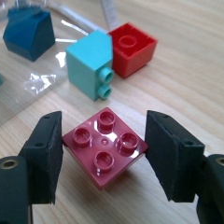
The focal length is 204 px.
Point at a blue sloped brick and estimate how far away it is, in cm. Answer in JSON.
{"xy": [30, 32], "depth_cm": 15.7}
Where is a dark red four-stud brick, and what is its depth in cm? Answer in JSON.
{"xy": [104, 144], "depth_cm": 8.8}
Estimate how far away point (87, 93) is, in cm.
14.8
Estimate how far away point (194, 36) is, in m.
0.187
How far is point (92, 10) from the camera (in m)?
0.214
